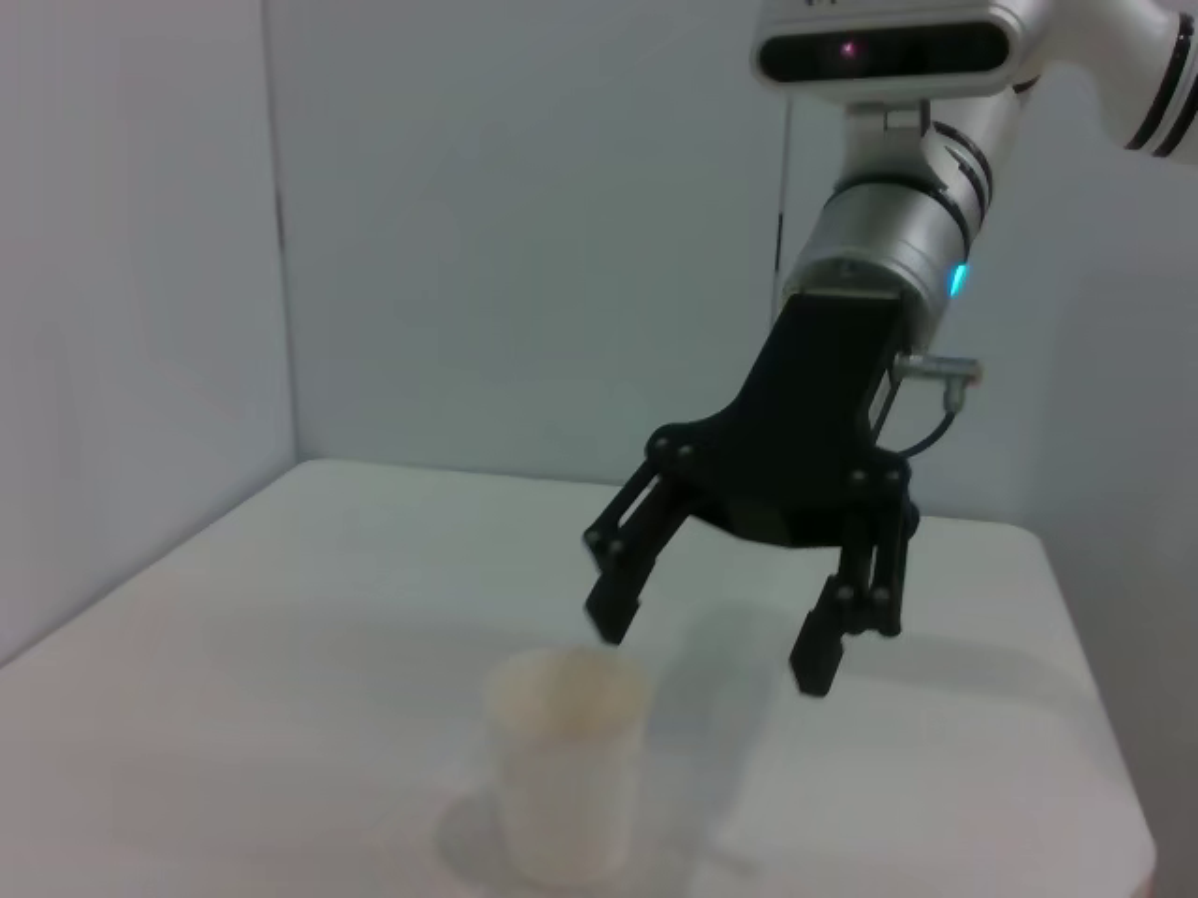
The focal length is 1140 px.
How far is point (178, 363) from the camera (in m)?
0.776
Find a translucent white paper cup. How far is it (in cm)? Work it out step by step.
Location: (564, 758)
Edges: (495, 765), (637, 765)
Span in pixels = 637 - 495 = 142 px
Actual span ≈ 5.8 cm
Distance = focal length * actual span / span in pixels = 1140 * 5.8 / 142 = 46.6 cm
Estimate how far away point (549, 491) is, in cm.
91.9
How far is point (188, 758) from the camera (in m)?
0.556
